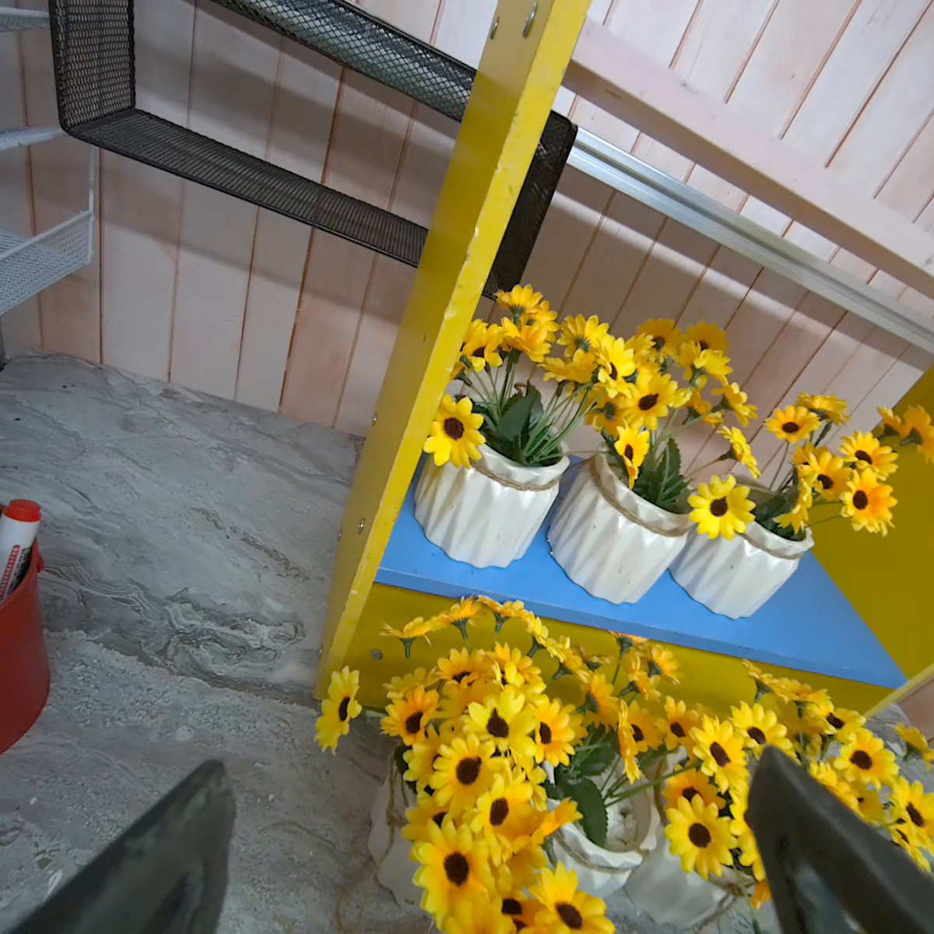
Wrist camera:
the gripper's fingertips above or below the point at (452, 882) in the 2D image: Above
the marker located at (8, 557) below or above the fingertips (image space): Above
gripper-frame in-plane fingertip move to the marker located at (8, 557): Left: 0.25 m / down: 0.07 m
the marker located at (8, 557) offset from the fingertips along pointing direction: 0.16 m
